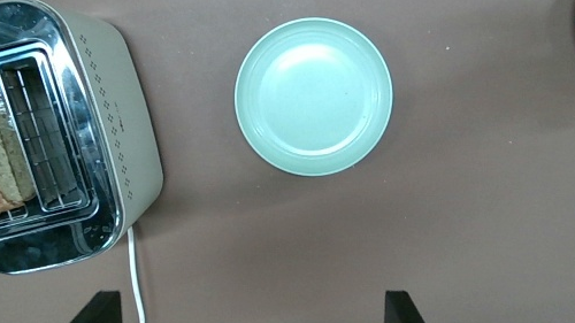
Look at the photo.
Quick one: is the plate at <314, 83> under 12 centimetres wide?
no
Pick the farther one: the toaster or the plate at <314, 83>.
the plate
